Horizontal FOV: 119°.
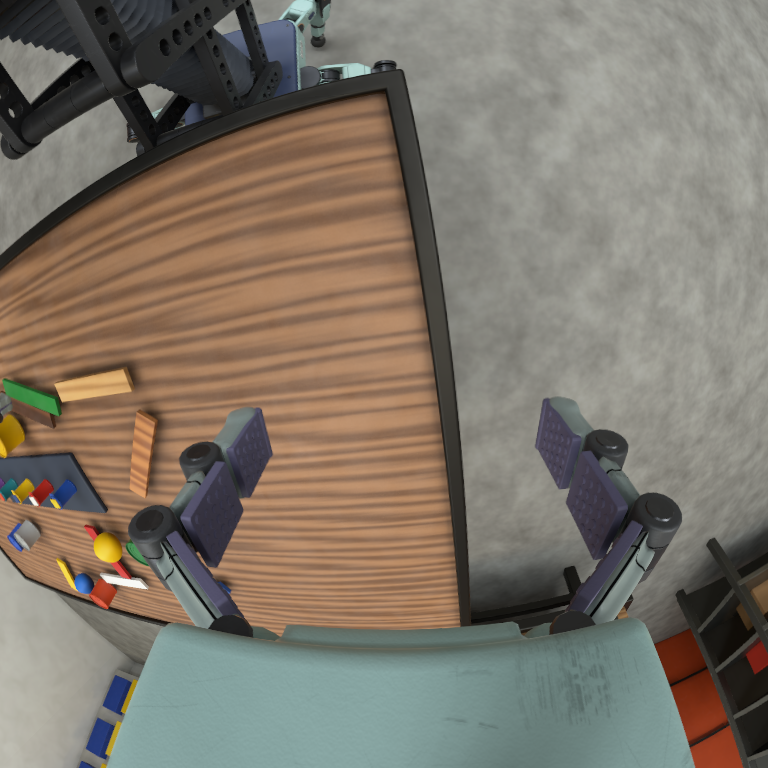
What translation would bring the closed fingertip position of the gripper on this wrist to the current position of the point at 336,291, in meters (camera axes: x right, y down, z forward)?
(-0.051, -0.103, 0.198)

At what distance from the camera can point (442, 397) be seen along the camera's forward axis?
1.209ft

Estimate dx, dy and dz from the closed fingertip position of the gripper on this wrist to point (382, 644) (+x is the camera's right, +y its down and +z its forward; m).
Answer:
(-0.007, 0.022, -0.093)

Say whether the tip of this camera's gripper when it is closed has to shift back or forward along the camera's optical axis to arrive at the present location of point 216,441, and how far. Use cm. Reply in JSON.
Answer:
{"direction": "back", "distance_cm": 2.3}

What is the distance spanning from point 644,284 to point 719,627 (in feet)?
9.803

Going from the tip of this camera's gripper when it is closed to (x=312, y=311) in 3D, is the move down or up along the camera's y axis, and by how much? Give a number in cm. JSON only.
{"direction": "up", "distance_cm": 8.6}

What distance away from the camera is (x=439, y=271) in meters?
0.314

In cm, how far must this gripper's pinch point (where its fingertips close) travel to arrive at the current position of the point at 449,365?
22.4

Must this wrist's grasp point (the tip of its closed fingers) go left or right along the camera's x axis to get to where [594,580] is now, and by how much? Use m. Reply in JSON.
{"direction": "right", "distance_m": 0.036}

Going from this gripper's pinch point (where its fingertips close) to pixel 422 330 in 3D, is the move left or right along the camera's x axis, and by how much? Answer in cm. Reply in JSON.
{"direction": "right", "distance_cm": 3.0}

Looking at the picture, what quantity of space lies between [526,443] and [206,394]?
1.304 m

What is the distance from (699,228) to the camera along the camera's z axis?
968 millimetres

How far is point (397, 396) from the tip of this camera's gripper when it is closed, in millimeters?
245

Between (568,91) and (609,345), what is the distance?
92.2 cm

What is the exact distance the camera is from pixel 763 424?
52.74 inches

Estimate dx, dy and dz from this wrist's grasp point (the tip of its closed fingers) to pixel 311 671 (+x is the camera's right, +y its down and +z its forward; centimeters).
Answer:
(-1.7, 2.2, -10.1)

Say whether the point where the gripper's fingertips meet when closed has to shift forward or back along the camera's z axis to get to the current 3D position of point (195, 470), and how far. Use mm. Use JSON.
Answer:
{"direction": "back", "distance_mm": 36}

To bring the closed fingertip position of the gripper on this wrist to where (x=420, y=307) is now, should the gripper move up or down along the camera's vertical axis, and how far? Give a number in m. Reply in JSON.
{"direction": "up", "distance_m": 0.088}

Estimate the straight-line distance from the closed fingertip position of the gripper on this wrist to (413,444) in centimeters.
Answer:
27.7

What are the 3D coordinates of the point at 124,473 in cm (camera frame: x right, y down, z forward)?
(-40.1, 13.8, 46.3)
